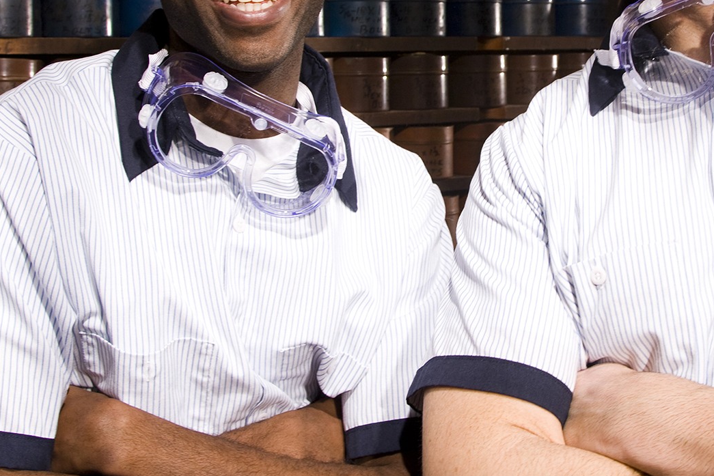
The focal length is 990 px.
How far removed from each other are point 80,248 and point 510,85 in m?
2.41

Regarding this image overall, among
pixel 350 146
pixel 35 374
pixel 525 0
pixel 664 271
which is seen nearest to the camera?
pixel 664 271

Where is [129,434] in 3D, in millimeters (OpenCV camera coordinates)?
(-294, 253, 1398)

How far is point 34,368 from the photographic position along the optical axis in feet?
4.60

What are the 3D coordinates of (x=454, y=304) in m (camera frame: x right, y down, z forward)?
(0.12, 0.08, 1.22)

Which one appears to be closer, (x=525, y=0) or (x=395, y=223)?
(x=395, y=223)

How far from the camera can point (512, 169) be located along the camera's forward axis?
4.12 ft

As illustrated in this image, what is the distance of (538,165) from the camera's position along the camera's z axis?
1238 mm

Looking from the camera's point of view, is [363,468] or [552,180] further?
[363,468]

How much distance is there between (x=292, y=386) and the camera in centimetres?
157

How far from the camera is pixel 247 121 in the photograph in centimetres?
163

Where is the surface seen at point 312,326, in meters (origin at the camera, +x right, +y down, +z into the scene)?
(-0.06, 0.13, 1.53)

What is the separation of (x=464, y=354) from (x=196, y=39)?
721 millimetres

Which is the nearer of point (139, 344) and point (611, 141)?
point (611, 141)

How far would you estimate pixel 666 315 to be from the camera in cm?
113

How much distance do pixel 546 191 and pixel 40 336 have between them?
0.71 metres

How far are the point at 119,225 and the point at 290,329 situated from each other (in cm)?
29

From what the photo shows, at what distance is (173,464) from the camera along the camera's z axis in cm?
139

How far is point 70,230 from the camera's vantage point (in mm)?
1491

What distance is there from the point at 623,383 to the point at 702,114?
340mm

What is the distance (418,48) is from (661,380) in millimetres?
2503

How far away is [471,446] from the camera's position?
3.62 ft

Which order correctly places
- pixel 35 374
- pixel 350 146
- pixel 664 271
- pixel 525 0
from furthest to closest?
pixel 525 0
pixel 350 146
pixel 35 374
pixel 664 271
